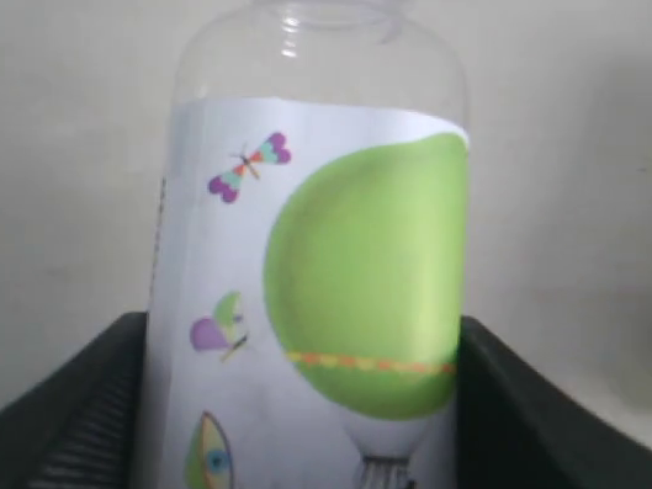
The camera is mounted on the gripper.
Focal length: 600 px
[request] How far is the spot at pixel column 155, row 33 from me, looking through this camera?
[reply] 21.7 cm, roughly.
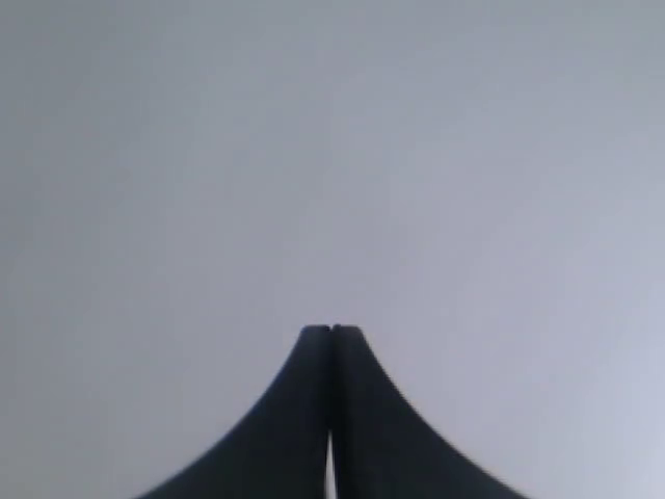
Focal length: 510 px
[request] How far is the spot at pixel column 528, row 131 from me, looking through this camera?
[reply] 46.8 cm, roughly.
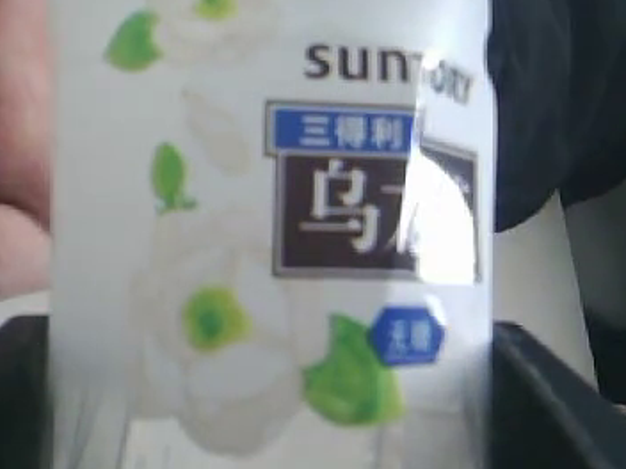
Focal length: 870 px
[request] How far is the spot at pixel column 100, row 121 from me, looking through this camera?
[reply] 9.4 cm, roughly.
